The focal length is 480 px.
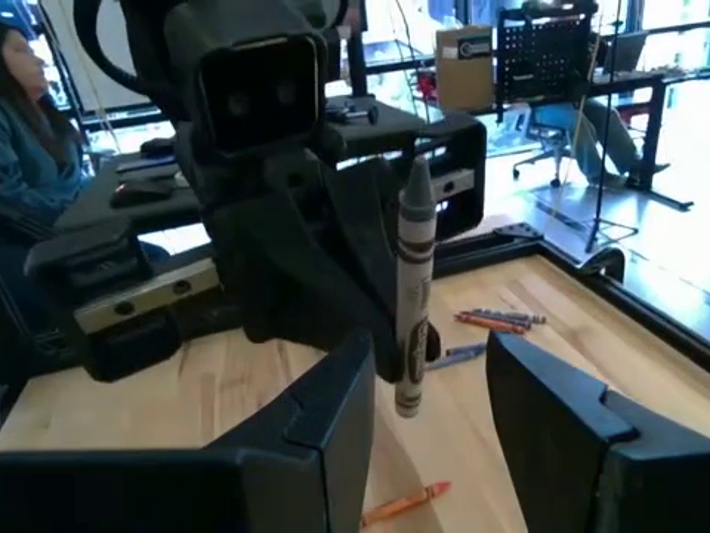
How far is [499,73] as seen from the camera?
217.2 cm

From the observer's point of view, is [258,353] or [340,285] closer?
[340,285]

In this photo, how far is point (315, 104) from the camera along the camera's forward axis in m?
0.192

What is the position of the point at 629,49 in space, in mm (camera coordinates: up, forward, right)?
(1216, 2556, 1536)

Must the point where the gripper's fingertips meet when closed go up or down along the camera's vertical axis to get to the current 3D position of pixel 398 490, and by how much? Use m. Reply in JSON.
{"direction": "down", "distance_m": 0.170}

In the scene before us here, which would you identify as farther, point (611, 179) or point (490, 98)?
point (611, 179)

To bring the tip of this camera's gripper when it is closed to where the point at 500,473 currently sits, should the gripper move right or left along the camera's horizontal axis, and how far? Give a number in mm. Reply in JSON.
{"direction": "right", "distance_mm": 106}

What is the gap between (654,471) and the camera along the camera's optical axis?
4.8 cm

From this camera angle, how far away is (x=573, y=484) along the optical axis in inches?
2.55

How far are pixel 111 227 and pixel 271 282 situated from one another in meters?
0.056

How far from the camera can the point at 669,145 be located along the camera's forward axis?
12.237ft

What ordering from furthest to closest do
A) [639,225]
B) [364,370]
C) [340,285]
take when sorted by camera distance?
1. [639,225]
2. [340,285]
3. [364,370]

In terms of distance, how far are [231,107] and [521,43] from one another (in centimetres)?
230.6

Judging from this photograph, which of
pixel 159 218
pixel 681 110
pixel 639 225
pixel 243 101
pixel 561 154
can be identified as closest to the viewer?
pixel 243 101

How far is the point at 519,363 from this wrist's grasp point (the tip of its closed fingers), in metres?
0.027

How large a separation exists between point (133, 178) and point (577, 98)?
2088 mm

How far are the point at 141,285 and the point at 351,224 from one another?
79 millimetres

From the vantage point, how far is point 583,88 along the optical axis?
2.276 metres

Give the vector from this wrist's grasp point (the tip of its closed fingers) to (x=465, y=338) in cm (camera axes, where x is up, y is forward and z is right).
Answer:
(-6.8, 46.6, 11.5)

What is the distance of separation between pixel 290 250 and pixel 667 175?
397.8cm

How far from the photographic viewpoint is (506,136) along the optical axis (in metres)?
3.738

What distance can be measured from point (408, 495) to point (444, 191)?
0.288 metres

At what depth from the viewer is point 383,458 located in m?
0.435

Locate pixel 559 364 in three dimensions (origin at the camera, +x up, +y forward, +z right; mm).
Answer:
(-17, 82, 36)

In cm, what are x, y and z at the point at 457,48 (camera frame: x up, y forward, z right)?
(102.0, 220.3, 48.1)

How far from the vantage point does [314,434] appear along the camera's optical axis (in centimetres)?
6.2

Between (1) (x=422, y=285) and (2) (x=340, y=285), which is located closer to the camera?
(1) (x=422, y=285)
